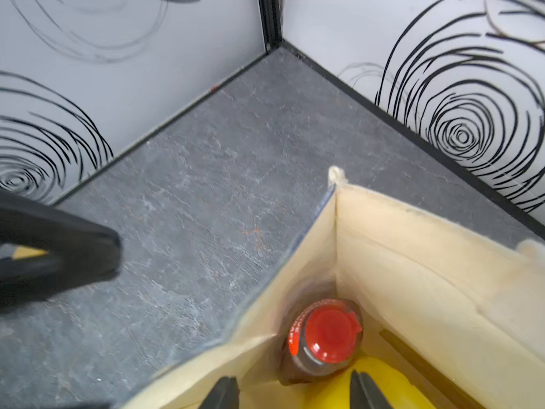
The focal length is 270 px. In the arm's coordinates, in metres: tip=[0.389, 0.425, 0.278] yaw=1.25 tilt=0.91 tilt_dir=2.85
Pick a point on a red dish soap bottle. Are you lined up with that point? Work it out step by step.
Red dish soap bottle: at (323, 338)
Spot straight below the gripper: (302, 376)
Error right in the picture ≈ 0.014 m
Error up in the picture ≈ 0.021 m
Picture right, in the arm's axes = (cos(yaw), sin(yaw)) = (cos(1.25), sin(1.25)) = (0.315, 0.949)
Picture up, in the arm's axes = (-sin(yaw), cos(yaw)) = (-0.949, 0.315)
Move = error right × picture right + error up × picture up = 0.014 × (0.315, 0.949) + 0.021 × (-0.949, 0.315) = (-0.016, 0.020) m
Goal = tip + move = (0.389, 0.425) + (-0.016, 0.020) = (0.373, 0.445) m
Length of the move = √((-0.016)² + 0.020²) = 0.026 m
Lined up (within 0.02 m)? 0.026 ≥ 0.02, so no
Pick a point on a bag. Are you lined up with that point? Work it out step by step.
Bag: at (536, 357)
Spot straight below the gripper: (302, 376)
Error right in the picture ≈ 0.097 m
Error up in the picture ≈ 0.010 m
Picture right, in the arm's axes = (cos(yaw), sin(yaw)) = (cos(1.25), sin(1.25)) = (0.315, 0.949)
Picture up, in the arm's axes = (-sin(yaw), cos(yaw)) = (-0.949, 0.315)
Move = error right × picture right + error up × picture up = 0.097 × (0.315, 0.949) + 0.010 × (-0.949, 0.315) = (0.021, 0.095) m
Goal = tip + move = (0.389, 0.425) + (0.021, 0.095) = (0.410, 0.520) m
Length of the move = √(0.021² + 0.095²) = 0.097 m
Lined up (within 0.02 m)? 0.097 ≥ 0.02, so no
